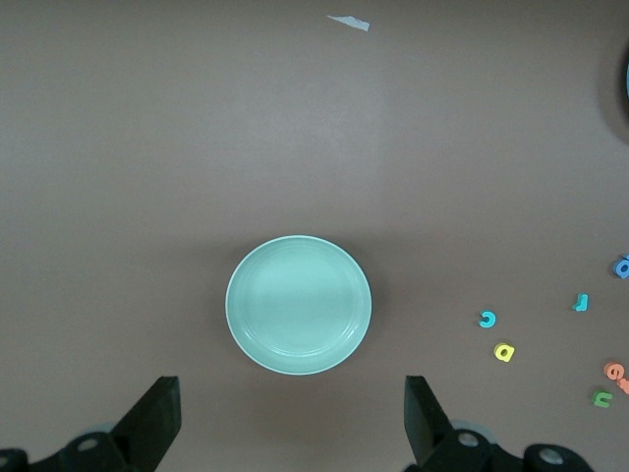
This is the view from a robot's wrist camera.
How far does the point at x=371, y=221 lie from the point of view of this shot? (Unit: mm) Tell me briefly.
523 mm, roughly.

Tell me how far it is between the point at x=409, y=40 and the point at x=160, y=149. (Unit: mm) Answer in a sentence.
That's roughly 353 mm.

How far does the point at x=102, y=78 sit from the point at x=116, y=117? (Unit: mm) Tell me briefly.
Estimated: 50 mm.

Range to the point at x=367, y=396? (Unit: mm) Answer in a sentence.
It's roughly 566 mm from the lens.

Quick one: depth of the point at x=102, y=78? (Unit: mm) Answer in a sentence.
I'd say 482 mm.

